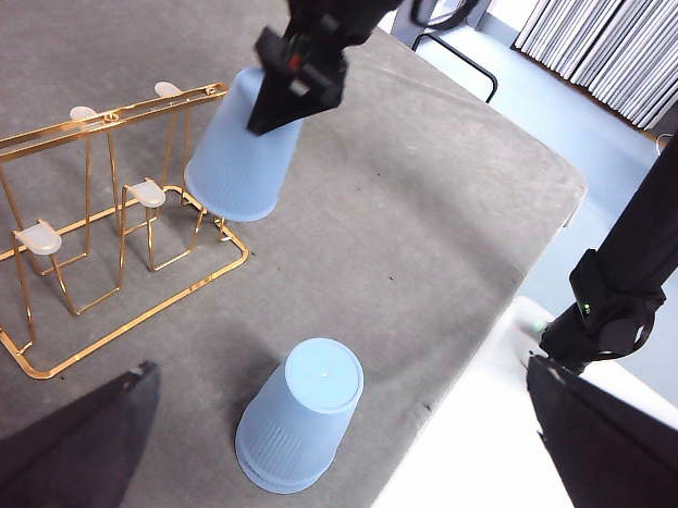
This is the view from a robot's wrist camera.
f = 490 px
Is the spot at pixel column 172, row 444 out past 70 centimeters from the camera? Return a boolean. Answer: False
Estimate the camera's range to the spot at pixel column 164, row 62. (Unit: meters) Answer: 0.730 meters
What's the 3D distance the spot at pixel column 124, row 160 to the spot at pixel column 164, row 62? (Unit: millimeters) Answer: 223 millimeters
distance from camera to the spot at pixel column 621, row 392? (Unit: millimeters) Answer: 593 millimeters
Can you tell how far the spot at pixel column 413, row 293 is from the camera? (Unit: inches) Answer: 23.3 inches
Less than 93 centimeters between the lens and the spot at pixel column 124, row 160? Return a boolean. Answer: True
